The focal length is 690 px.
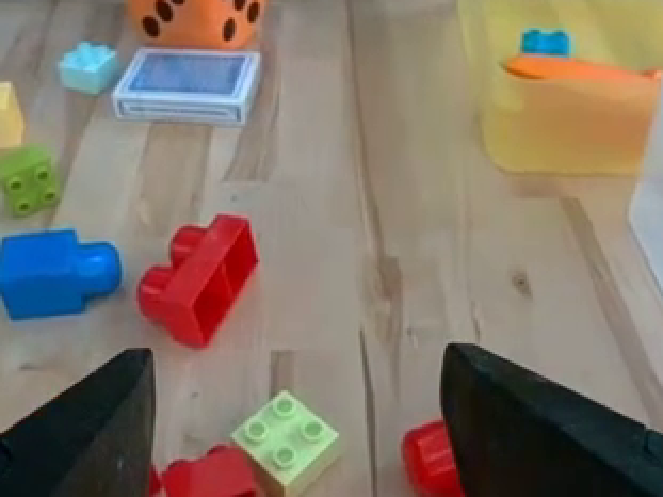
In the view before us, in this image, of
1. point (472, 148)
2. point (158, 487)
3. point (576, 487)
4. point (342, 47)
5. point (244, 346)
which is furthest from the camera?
point (342, 47)

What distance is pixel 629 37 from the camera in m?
0.56

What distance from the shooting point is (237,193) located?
416 mm

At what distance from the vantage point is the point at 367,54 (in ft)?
1.76

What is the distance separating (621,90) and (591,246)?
92mm

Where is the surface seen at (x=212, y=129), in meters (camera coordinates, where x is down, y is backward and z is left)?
(-0.081, -0.464, 0.082)

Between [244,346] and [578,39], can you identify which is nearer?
[244,346]

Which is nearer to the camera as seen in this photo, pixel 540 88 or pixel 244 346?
pixel 244 346

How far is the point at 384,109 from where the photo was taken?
484 mm

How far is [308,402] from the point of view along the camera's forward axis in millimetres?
312

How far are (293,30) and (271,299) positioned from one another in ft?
0.95

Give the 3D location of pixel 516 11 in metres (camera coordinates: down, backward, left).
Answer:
(-0.192, -0.587, -0.148)

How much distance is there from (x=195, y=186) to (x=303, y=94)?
0.12 meters

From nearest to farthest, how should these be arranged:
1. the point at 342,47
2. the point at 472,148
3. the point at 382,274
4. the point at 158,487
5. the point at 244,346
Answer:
the point at 158,487
the point at 244,346
the point at 382,274
the point at 472,148
the point at 342,47

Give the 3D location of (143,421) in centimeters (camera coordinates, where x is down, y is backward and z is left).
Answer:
(2.4, -9.3, 2.6)

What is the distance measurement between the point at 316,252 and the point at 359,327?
0.06m

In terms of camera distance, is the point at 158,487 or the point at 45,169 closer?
the point at 158,487

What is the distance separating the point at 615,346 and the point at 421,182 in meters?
0.14

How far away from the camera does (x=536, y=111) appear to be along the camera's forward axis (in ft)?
1.37

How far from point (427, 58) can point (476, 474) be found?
47.4 cm

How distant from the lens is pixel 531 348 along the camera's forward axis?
1.117 feet

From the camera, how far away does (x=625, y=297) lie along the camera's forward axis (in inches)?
14.44

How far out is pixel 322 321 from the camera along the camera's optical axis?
347 mm
